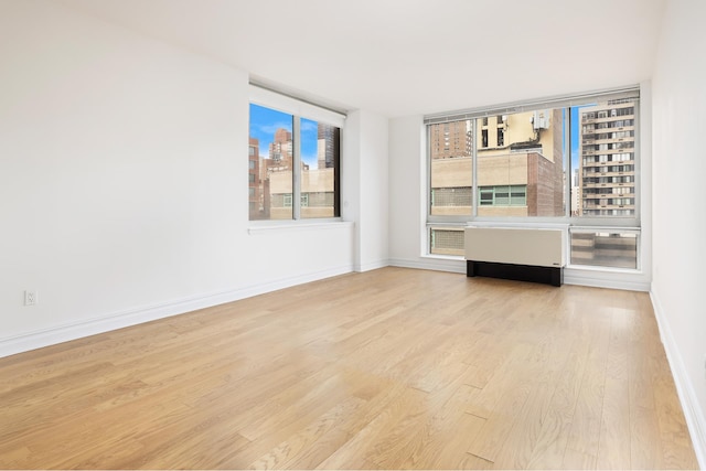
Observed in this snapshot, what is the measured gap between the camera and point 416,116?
620 cm

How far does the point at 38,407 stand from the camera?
1.92 m

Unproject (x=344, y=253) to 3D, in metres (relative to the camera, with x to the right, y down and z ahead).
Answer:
(-0.12, 0.26, 5.86)

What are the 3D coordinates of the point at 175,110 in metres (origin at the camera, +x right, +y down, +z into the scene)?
(-1.59, -1.12, 3.58)

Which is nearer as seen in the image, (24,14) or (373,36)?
(24,14)

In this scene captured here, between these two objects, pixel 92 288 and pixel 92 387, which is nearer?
pixel 92 387

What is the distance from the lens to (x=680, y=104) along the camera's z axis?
225cm

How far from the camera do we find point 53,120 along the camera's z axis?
281 centimetres

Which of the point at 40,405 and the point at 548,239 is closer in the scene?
the point at 40,405

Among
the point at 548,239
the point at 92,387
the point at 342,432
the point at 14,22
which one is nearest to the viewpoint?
the point at 342,432

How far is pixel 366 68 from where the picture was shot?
4148 mm

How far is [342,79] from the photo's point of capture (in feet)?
14.8

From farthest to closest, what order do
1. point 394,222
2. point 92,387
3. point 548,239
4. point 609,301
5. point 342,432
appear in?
point 394,222, point 548,239, point 609,301, point 92,387, point 342,432

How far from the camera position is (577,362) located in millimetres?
2436

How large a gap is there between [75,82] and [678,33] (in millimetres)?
3929

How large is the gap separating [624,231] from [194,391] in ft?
16.3

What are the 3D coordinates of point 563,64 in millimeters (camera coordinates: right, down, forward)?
(2086, -1697, 3959)

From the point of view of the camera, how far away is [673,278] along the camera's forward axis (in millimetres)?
2537

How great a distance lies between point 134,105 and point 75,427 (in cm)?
252

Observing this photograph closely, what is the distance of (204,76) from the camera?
12.5 ft

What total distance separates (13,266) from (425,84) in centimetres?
416

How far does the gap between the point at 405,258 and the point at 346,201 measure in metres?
1.35

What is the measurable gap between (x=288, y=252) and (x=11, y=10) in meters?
3.17
